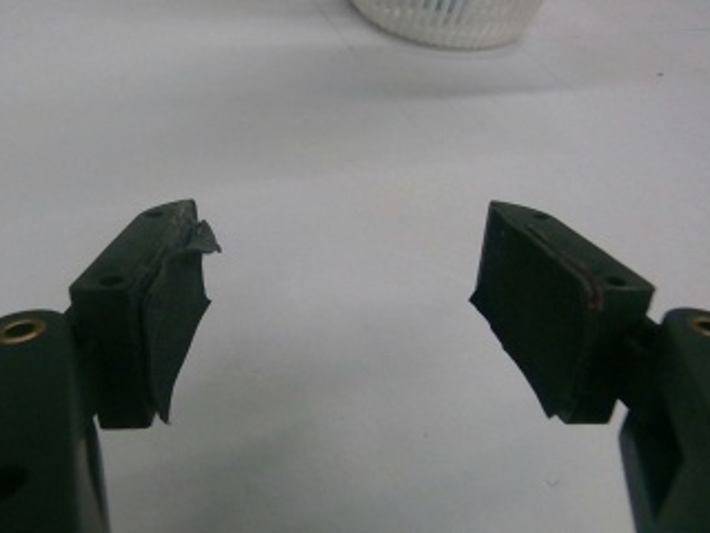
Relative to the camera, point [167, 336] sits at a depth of 8.3 cm.
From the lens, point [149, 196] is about 17.4 cm away.
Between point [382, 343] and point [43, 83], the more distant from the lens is point [43, 83].
